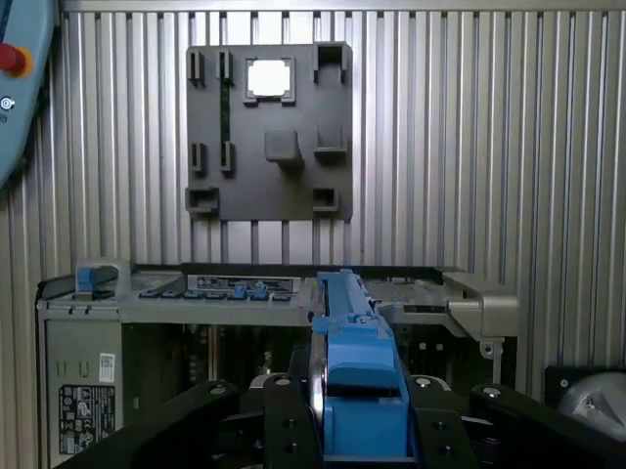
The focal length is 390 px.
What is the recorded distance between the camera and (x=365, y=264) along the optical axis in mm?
490

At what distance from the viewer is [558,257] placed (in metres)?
0.487

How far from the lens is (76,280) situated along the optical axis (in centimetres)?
33.9

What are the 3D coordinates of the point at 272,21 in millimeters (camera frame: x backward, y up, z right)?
(-482, 275, -50)

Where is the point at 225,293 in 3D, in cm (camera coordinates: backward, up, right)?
(-36.0, -5.0, -8.1)

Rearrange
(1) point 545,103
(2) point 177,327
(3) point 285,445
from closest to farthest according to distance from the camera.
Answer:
(3) point 285,445, (2) point 177,327, (1) point 545,103

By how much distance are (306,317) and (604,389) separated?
1.342ft

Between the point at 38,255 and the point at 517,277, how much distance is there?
61.4cm

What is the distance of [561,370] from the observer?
19.59 inches

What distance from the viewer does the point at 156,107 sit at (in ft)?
1.602

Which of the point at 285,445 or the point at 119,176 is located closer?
the point at 285,445

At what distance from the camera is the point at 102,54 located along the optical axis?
487 mm

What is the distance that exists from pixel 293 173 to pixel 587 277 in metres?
0.395

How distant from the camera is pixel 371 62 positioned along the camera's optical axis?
483 mm

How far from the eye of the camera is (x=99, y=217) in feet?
1.616

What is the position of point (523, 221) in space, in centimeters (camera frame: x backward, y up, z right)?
(-48.5, 2.4, 26.6)

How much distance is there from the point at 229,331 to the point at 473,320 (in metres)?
0.291

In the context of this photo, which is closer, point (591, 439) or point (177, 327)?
point (591, 439)

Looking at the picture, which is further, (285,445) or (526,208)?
(526,208)

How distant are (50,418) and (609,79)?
2.367 ft

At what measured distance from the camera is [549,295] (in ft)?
1.609

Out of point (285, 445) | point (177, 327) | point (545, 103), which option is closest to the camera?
point (285, 445)

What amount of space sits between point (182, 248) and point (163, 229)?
0.034 metres
